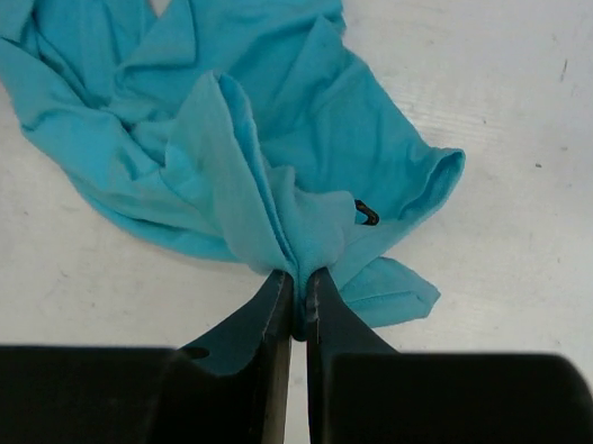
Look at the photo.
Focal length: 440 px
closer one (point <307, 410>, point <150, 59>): Point <307, 410>.
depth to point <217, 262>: 351 millimetres.
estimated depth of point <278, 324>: 95 millimetres.
